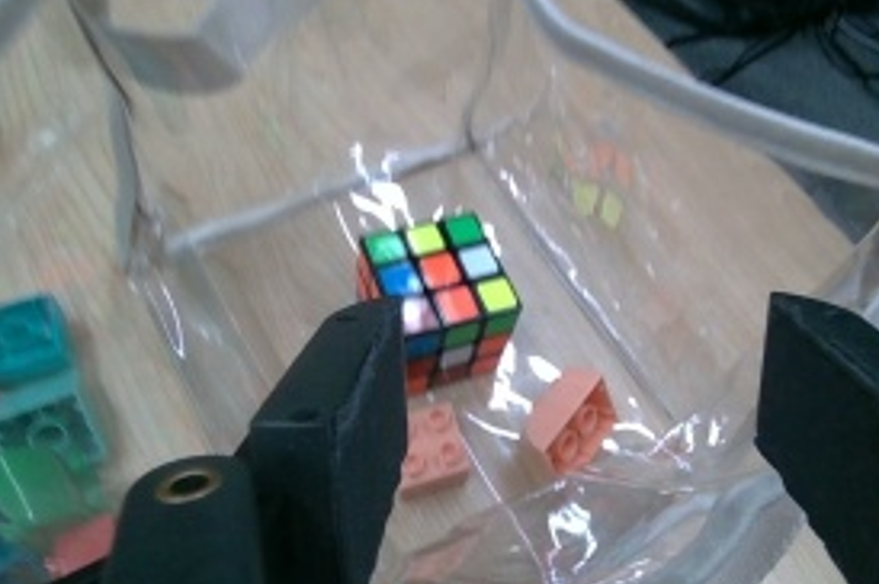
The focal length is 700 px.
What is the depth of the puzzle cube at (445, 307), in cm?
32.6
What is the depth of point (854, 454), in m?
0.077
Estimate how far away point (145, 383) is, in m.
0.307
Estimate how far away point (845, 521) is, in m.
0.079
